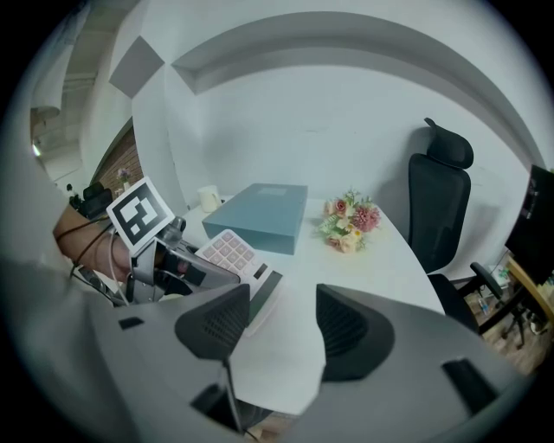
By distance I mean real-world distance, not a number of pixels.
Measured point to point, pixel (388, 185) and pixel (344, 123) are 13.5 inches apart.
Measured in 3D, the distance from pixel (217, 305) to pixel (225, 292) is 0.8 inches.
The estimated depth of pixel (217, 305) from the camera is 2.7 inches.
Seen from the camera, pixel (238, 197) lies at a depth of 17.1 inches.
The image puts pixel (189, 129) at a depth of 19.6 inches.
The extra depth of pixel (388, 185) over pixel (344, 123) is 2.7 inches.
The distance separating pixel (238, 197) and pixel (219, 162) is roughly 13.7 inches.
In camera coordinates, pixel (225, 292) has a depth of 3.5 inches.
